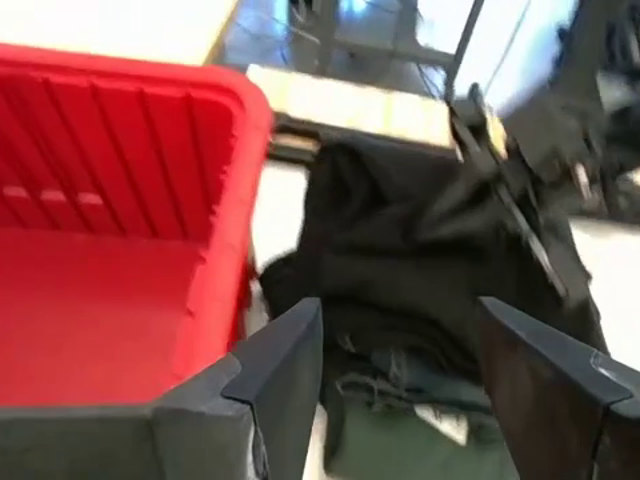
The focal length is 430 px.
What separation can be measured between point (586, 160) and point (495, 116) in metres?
0.09

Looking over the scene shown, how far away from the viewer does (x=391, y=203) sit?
1.134ft

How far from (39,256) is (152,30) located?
452 mm

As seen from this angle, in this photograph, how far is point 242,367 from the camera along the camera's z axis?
2.77 inches

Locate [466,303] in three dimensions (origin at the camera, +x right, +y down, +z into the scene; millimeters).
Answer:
(103, 45, 296)

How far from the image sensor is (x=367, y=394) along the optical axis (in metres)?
0.33

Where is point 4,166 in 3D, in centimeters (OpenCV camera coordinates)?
(-25.7, -6.1, 37.5)

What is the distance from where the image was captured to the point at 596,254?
54.5 cm

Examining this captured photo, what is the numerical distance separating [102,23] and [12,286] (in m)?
0.49

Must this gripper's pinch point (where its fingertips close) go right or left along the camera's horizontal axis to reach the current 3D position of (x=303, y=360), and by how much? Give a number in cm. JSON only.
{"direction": "left", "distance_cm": 2.3}

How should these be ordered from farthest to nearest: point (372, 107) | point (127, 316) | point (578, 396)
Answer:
point (372, 107), point (127, 316), point (578, 396)

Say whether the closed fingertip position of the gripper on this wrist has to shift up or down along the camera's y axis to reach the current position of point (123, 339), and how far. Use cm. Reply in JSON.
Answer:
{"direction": "down", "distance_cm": 6.8}

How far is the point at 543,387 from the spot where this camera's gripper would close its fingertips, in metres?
0.04

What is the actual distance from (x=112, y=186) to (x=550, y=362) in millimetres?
390

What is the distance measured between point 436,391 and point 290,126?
415 millimetres

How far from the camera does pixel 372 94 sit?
0.69 metres

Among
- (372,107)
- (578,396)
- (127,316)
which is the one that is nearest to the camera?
(578,396)

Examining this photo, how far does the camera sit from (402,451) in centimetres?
33.2

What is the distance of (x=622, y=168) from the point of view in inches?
10.36

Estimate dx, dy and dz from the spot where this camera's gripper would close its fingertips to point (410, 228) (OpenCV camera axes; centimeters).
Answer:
(4.8, -2.9, 21.3)

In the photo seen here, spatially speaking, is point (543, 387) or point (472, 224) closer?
point (543, 387)

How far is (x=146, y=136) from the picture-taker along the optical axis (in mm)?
337

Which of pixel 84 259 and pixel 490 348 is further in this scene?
pixel 84 259

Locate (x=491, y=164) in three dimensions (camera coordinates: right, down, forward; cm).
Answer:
(12.7, -5.6, 31.0)

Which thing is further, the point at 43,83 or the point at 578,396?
the point at 43,83

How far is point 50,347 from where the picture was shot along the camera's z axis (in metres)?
0.39

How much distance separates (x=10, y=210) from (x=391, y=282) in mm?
365
